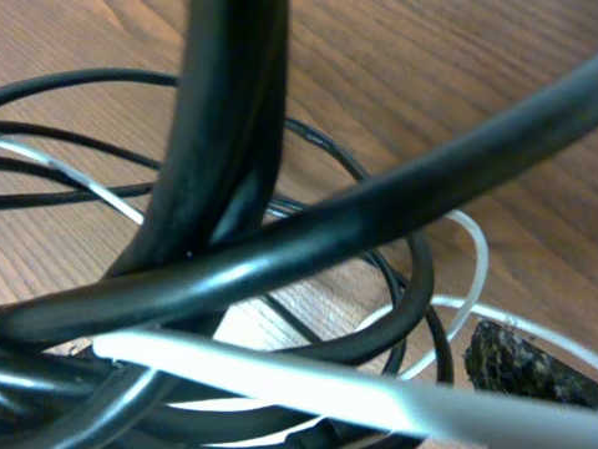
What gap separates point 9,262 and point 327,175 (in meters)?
0.20

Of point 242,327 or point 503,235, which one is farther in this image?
point 242,327

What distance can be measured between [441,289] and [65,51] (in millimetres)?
269

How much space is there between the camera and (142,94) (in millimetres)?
240

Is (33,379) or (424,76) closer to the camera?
(33,379)

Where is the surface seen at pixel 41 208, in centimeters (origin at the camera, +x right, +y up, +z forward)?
(-16.0, 1.0, 24.6)

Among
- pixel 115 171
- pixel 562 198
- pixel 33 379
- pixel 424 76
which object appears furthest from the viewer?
pixel 115 171

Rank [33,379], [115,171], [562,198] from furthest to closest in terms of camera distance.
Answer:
[115,171], [562,198], [33,379]

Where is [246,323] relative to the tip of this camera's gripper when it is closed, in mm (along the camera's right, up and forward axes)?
(-25, -17, 114)

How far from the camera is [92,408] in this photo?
64mm

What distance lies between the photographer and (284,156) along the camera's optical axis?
0.703ft

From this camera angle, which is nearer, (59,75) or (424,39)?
(424,39)

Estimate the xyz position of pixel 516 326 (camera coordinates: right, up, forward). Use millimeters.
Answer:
(97, -45, 182)

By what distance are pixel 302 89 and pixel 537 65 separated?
0.12m

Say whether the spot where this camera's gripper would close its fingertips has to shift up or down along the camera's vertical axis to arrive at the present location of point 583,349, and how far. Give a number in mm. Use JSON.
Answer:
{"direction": "down", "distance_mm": 19}

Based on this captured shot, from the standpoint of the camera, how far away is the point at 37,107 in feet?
0.84

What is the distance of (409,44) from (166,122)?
0.461 ft

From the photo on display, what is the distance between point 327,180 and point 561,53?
125 millimetres

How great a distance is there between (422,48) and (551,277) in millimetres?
126

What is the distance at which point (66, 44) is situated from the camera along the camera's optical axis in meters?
0.26

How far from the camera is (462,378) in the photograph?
7.25 inches

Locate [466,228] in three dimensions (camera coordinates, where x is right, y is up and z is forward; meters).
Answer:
(0.078, -0.002, 0.191)

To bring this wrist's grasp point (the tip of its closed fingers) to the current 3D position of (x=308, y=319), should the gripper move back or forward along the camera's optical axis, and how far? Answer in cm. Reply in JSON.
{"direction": "forward", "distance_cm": 10.7}

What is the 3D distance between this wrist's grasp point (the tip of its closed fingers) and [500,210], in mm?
140

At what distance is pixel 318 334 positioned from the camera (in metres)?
0.20

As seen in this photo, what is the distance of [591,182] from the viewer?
182 mm

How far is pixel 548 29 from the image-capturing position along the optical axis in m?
0.19
